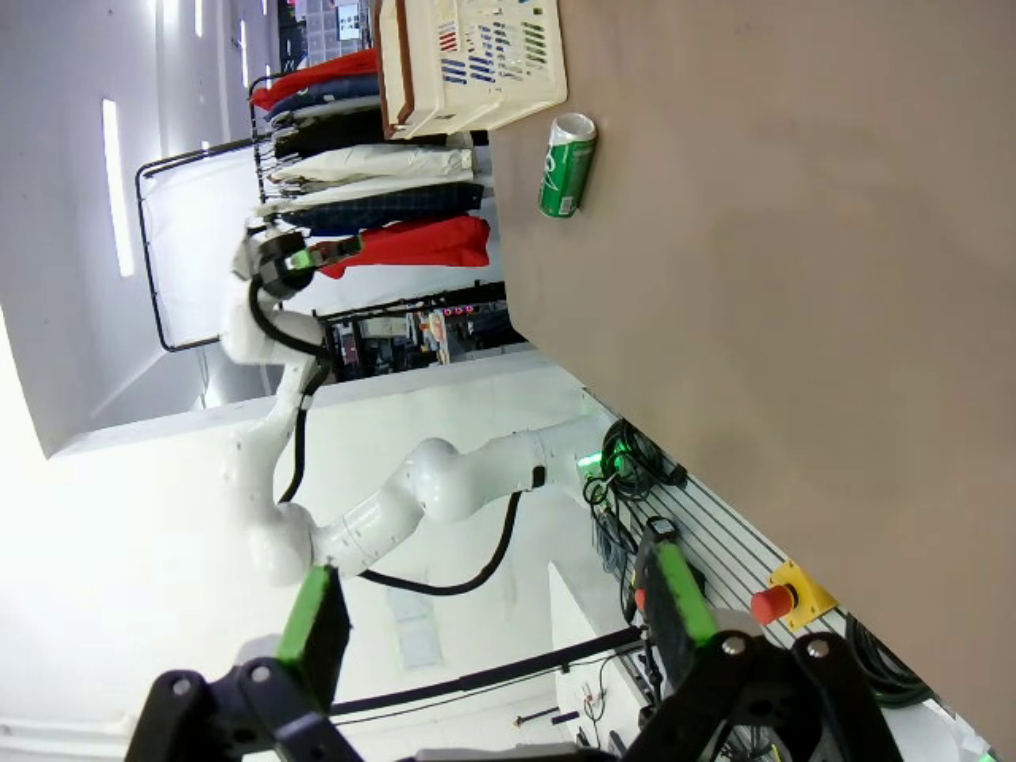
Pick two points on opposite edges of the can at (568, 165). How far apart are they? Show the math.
Actual span ≈ 5.3 cm
Edges: (544, 161), (588, 169)
Span in the image = √((588 - 544)² + (169 - 161)²) = 45 px
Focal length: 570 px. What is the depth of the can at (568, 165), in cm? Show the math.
Depth = focal length × actual span / span in the image = 570 × 5.3 / 45 = 67.1 cm
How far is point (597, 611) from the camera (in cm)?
117.3
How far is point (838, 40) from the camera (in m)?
0.260
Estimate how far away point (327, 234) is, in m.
2.009
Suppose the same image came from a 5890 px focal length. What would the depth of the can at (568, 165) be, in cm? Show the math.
Depth = focal length × actual span / span in the image = 5890 × 5.3 / 45 = 693.7 cm
